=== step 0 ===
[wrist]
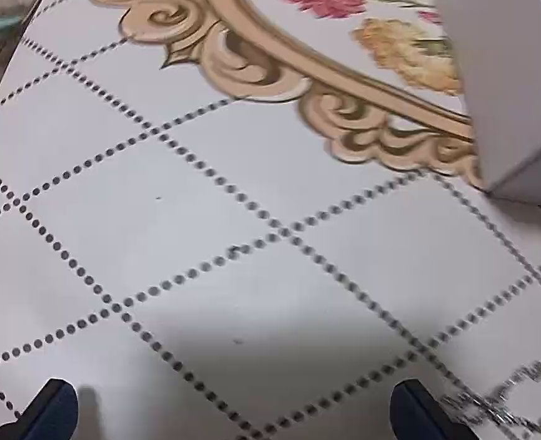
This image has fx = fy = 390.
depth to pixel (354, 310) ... 123 mm.
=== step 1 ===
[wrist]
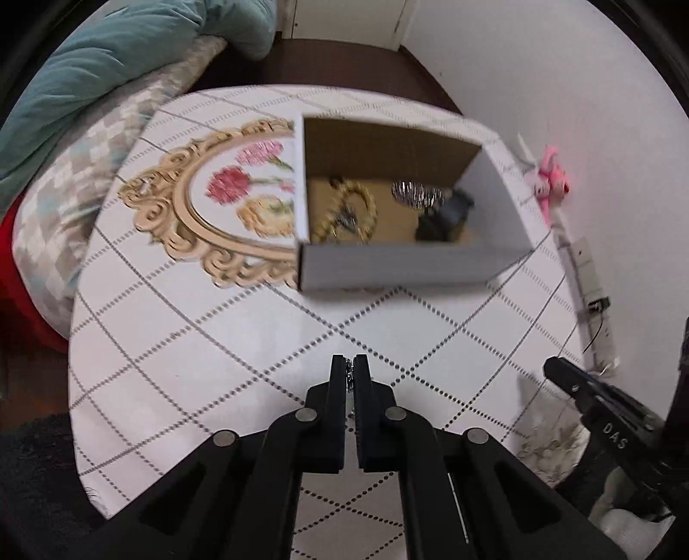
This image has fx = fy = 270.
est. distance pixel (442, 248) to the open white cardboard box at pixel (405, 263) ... 27 mm.
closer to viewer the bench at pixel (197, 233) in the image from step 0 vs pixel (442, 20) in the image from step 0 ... The bench at pixel (197, 233) in the image from step 0.
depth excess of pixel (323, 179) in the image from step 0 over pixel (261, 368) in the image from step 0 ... 21 mm.
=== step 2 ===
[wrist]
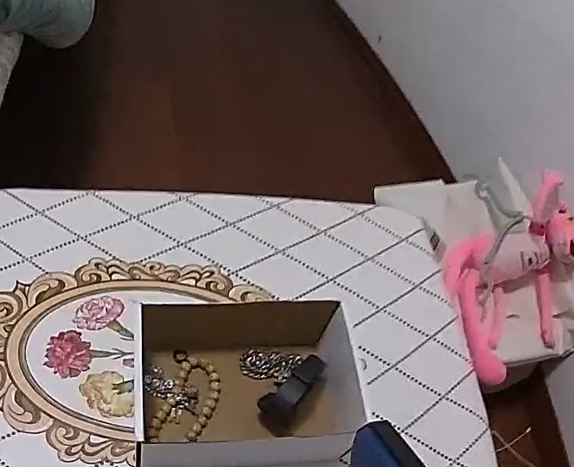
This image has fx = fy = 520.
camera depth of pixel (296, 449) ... 379 mm.
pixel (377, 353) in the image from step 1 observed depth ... 190 mm.
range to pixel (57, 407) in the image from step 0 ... 85 mm.
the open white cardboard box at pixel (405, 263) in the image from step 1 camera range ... 166 mm.
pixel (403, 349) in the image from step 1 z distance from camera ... 195 mm.
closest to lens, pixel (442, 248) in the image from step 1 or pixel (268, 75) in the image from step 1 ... Pixel (442, 248) in the image from step 1.
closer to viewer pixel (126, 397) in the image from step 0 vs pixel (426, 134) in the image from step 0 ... Pixel (126, 397) in the image from step 0.
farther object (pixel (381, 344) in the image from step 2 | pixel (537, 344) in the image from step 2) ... Pixel (537, 344) in the image from step 2.
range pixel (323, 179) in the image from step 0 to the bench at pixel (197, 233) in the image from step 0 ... 49 mm.
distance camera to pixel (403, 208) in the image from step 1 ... 239 mm.
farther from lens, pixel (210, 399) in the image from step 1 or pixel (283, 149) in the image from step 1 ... Pixel (283, 149) in the image from step 1.
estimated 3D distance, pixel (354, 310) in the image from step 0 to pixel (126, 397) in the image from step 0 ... 82 mm.
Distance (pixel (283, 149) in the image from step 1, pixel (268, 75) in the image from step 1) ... 1279 mm.
